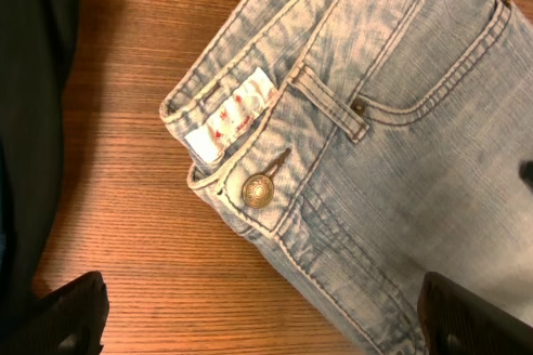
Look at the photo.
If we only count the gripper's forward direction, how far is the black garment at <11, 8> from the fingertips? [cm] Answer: 8.8 centimeters
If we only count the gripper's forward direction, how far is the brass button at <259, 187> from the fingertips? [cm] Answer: 8.8 centimeters
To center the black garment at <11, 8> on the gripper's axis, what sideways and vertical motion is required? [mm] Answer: left: 105 millimeters, up: 67 millimeters
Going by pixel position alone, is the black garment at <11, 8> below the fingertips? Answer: no
